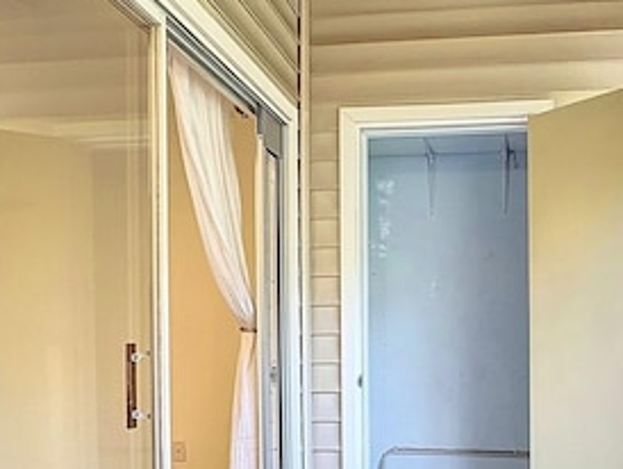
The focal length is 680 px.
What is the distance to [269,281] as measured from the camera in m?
2.91

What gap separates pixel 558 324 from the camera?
2667 mm

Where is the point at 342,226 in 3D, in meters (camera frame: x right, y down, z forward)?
(0.16, -0.03, 3.16)

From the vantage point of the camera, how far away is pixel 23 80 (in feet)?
9.70

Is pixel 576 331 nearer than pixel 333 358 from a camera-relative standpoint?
Yes

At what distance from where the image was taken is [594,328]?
2.54 m

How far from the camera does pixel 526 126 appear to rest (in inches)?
117

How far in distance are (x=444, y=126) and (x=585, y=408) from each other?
4.61ft

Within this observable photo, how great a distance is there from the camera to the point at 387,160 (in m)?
4.19

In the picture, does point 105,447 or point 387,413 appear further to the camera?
point 387,413

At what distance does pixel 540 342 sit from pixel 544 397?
0.77ft

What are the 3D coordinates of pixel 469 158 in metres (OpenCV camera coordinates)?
(0.96, -0.45, 4.05)

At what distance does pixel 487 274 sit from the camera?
3.95 meters

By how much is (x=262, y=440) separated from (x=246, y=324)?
1.61 feet

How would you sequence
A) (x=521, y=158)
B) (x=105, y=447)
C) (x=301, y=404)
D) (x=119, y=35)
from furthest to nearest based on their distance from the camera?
(x=521, y=158) → (x=301, y=404) → (x=105, y=447) → (x=119, y=35)

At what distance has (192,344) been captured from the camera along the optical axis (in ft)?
13.3

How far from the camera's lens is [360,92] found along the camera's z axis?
3228 millimetres

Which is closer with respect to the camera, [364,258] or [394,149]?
[364,258]

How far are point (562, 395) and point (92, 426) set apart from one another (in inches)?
73.4

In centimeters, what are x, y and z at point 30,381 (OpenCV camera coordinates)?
(-116, 64, 310)

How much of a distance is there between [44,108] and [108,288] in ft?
3.14

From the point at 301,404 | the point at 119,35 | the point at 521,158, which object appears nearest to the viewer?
the point at 119,35

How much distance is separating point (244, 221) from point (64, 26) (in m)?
0.88
